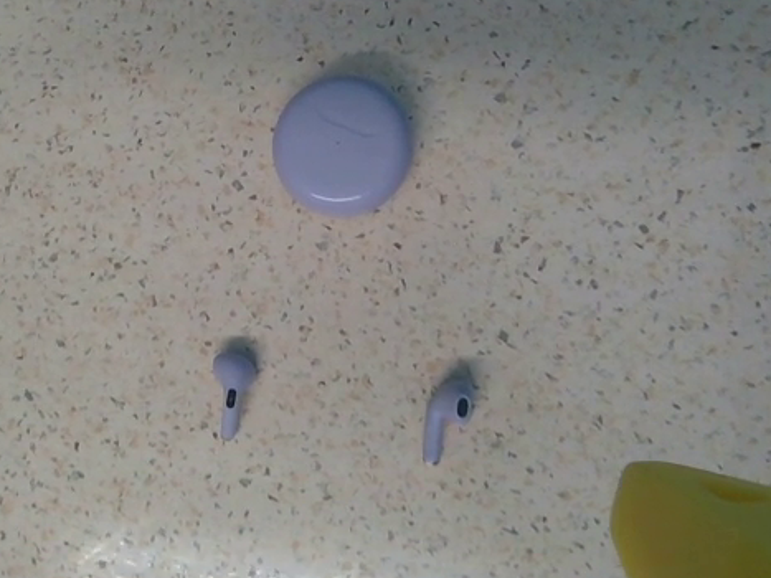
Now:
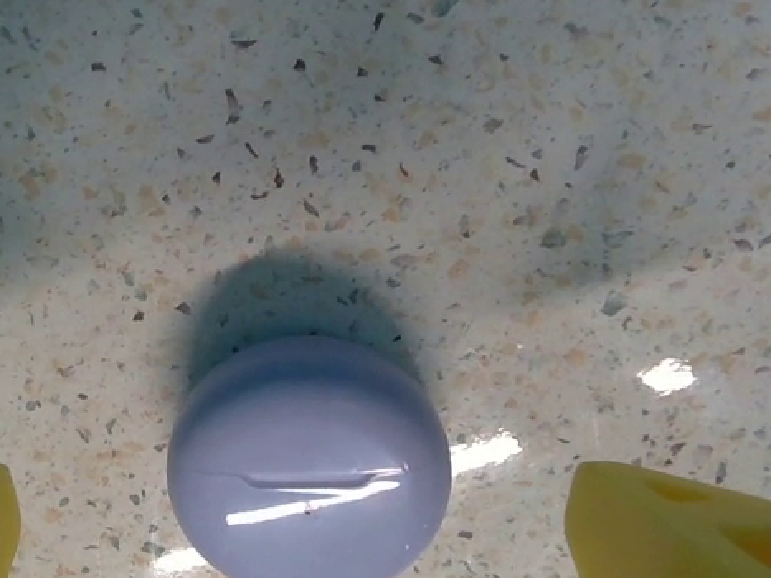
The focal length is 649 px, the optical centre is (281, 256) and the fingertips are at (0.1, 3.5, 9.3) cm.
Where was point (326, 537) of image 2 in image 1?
[338, 159]
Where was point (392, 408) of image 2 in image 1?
[396, 114]
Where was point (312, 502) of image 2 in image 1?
[342, 138]
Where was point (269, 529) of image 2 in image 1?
[316, 144]
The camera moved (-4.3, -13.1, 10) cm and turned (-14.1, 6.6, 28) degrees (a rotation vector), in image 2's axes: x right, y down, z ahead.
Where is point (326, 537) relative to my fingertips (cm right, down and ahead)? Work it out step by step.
In image 1: (338, 159)
Lens distortion: small
With the camera's turn undone = (338, 159) rotated by (14.1, -6.6, -28) degrees = (171, -6)
Shift in y = -6 − 537 = -543 px
Pixels from centre = -6 − 256 = -262 px
Depth = (focal length × move down − pixels from centre × move ahead) ÷ shift = (649 × (-13.1) − (-262) × 10) ÷ (-543) = (-8501.9 − (-2620)) ÷ (-543) = -5881.9 ÷ (-543) = 10.8 cm
Right of the camera = (x − centre x) × depth ÷ focal length = (326 − 281) × 10.8 ÷ 649 = 0.7 cm
Down from the camera = (y − centre y) × depth ÷ focal length = (537 − 256) × 10.8 ÷ 649 = 4.7 cm
Offset = (right, down, depth) − fingertips = (0.7, 4.7, 10.8) − (0.1, 3.5, 9.3) = (0.6, 1.2, 1.5) cm
Is that point where the fingertips would close? no
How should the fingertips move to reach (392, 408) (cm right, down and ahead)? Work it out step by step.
In image 1: (396, 114)
Lens distortion: small
With the camera's turn undone = (396, 114) rotated by (14.1, -6.6, -28) degrees = (202, -82)
Shift in y = -82 − 408 = -490 px
Pixels from centre = -82 − 256 = -338 px
Depth = (focal length × move down − pixels from centre × move ahead) ÷ shift = (649 × (-13.1) − (-338) × 10) ÷ (-490) = (-8501.9 − (-3380)) ÷ (-490) = -5121.9 ÷ (-490) = 10.5 cm
Right of the camera = (x − centre x) × depth ÷ focal length = (392 − 281) × 10.5 ÷ 649 = 1.8 cm
Down from the camera = (y − centre y) × depth ÷ focal length = (408 − 256) × 10.5 ÷ 649 = 2.5 cm
Offset = (right, down, depth) − fingertips = (1.8, 2.5, 10.5) − (0.1, 3.5, 9.3) = (1.7, -1.0, 1.2) cm
Is that point where the fingertips would close? maybe
